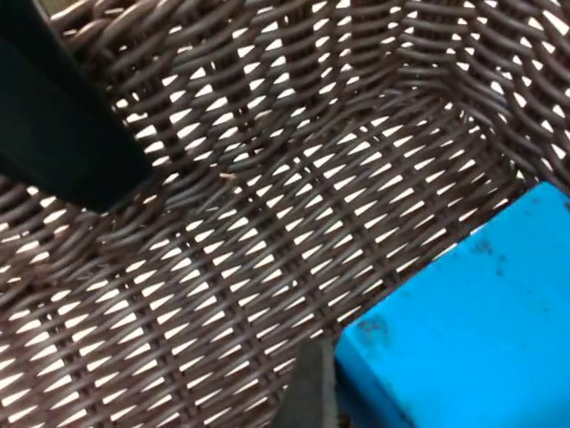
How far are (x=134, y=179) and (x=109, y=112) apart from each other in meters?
0.023

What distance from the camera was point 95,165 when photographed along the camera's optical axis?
0.442 ft

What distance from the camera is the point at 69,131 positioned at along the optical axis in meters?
0.125

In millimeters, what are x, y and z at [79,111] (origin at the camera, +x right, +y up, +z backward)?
(-46, 27, -124)

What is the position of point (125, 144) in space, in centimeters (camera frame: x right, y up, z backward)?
(-4.0, 2.1, -13.7)

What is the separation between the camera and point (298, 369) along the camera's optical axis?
0.321ft

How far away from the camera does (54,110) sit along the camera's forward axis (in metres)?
0.121

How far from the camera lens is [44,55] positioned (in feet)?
0.371

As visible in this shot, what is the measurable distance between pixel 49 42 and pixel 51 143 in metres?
0.022

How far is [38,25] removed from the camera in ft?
0.357

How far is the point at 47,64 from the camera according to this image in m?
0.115

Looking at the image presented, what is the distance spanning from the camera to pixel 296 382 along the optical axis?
3.63 inches
